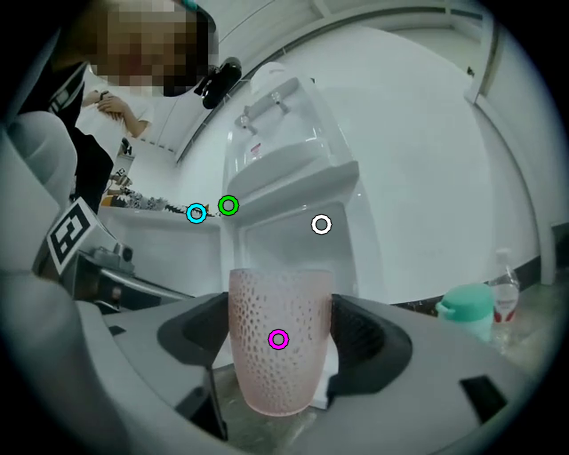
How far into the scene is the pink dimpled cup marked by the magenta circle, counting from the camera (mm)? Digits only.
48
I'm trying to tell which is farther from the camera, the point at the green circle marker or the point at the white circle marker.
point at the white circle marker
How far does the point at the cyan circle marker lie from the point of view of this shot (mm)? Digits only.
536
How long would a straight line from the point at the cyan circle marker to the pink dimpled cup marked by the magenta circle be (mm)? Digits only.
638
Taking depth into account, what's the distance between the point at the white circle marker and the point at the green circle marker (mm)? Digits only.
240
